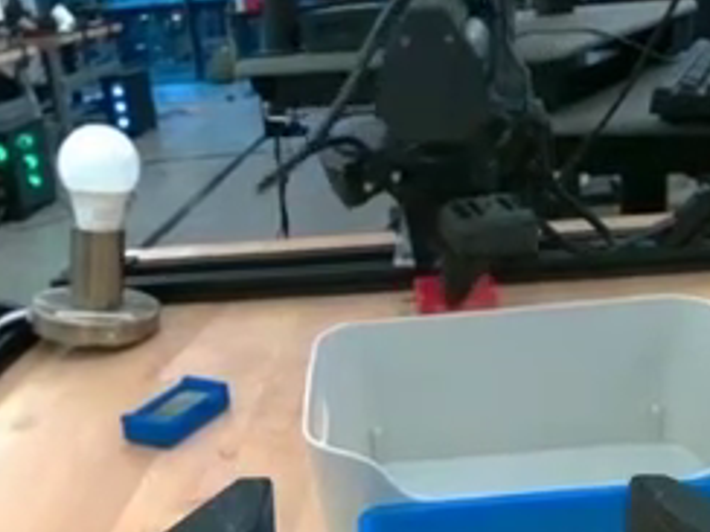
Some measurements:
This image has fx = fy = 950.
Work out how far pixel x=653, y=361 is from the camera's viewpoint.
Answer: 47.1 centimeters
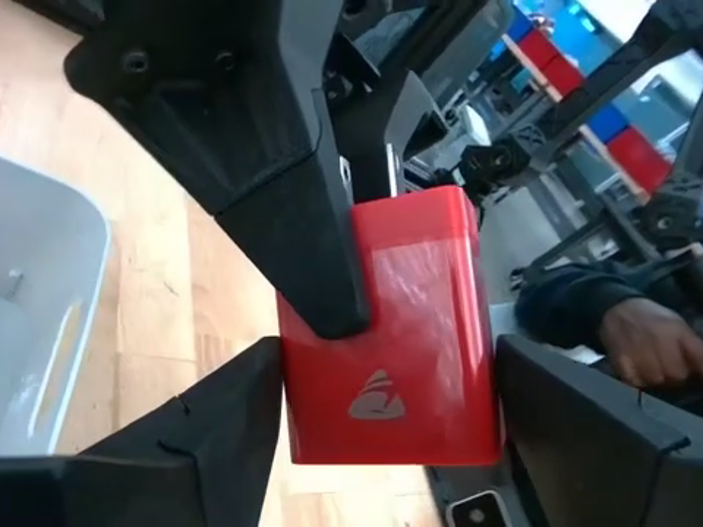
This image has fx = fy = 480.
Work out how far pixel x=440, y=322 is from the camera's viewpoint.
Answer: 9.1 centimeters
